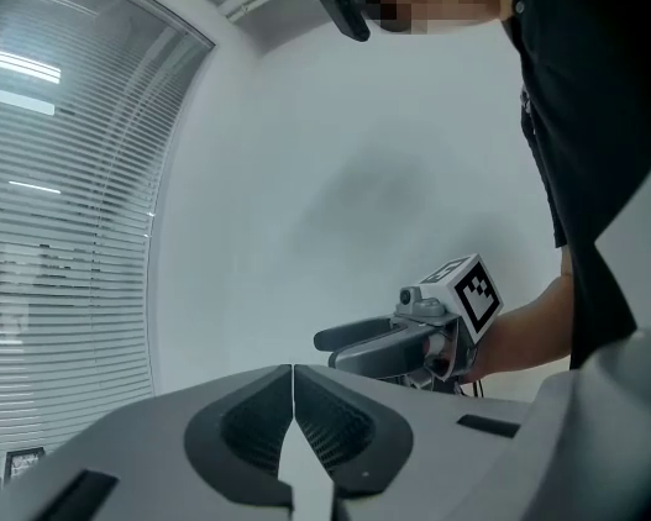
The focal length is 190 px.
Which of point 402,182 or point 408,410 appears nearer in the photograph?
point 408,410

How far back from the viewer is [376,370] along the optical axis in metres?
0.137

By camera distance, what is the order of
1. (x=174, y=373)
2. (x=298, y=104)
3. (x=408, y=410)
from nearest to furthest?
(x=408, y=410), (x=174, y=373), (x=298, y=104)

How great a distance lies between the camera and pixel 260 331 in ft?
1.572

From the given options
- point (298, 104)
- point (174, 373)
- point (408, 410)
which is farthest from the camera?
point (298, 104)

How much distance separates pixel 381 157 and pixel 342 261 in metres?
0.319

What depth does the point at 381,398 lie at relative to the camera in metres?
0.065

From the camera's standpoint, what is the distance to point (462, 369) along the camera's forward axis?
14.7 cm

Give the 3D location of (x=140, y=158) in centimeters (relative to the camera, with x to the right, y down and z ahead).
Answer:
(-56.1, -33.8, 37.8)

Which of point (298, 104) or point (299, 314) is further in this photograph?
point (298, 104)

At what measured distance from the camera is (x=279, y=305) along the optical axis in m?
0.481

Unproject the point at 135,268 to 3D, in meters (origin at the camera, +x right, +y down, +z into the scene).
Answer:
(-0.538, 0.014, 0.372)

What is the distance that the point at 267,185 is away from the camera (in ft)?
1.758

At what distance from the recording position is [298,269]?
0.485 meters

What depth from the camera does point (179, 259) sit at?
50.3cm

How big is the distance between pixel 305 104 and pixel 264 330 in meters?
0.778

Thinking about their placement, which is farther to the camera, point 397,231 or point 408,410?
point 397,231

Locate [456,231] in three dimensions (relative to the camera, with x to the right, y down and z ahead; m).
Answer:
(0.325, -0.075, 0.423)

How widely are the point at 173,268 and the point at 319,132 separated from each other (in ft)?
2.093

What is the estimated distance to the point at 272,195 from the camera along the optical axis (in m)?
0.528

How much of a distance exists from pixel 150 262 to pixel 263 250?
1.170 ft

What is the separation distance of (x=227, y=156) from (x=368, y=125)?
0.492 meters

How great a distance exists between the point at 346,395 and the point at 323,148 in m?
0.603
